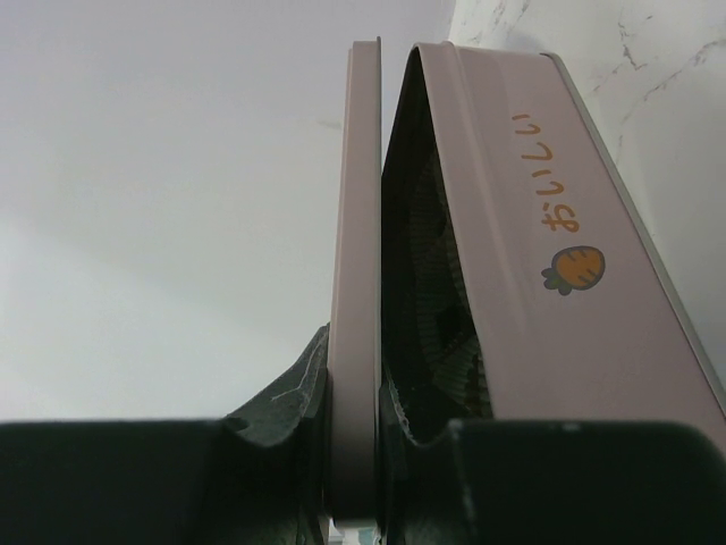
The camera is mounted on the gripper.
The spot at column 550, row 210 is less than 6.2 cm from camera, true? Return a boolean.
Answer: False
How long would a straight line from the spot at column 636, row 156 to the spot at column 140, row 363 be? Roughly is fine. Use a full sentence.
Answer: The distance of the spot at column 636, row 156 from the spot at column 140, row 363 is about 60 cm.
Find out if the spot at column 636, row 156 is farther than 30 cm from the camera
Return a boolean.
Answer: False
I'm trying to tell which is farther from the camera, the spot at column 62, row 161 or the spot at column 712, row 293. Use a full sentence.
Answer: Comparing the spot at column 62, row 161 with the spot at column 712, row 293, the object at greater depth is the spot at column 62, row 161.
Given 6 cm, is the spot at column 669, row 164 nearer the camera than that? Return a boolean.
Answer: False
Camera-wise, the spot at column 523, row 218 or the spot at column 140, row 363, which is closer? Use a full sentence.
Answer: The spot at column 523, row 218 and the spot at column 140, row 363 differ in depth, and the closer of them is the spot at column 523, row 218.
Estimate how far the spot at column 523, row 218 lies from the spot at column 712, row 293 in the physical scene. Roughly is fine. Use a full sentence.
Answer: The direct distance between the spot at column 712, row 293 and the spot at column 523, row 218 works out to 5 cm.
